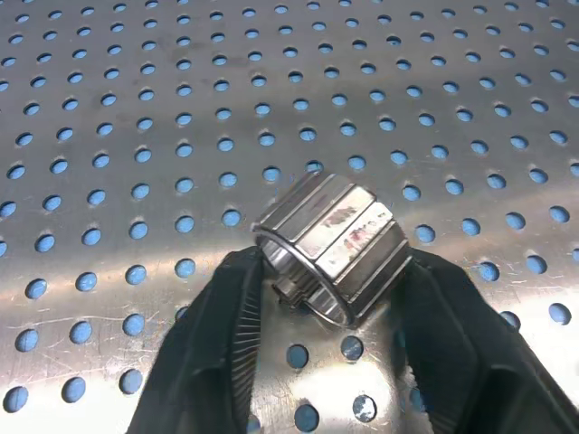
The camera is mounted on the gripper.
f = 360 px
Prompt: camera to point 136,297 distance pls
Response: 10.7 centimetres.

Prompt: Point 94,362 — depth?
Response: 9.8 centimetres.

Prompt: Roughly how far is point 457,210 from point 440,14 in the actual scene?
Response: 11.2 centimetres.

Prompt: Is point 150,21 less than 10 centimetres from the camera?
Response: No.

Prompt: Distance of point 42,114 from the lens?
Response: 14.5 centimetres.

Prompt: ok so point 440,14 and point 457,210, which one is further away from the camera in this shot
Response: Point 440,14.

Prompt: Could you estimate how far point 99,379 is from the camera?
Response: 9.6 centimetres.

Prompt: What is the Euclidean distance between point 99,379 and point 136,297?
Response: 2.3 centimetres.

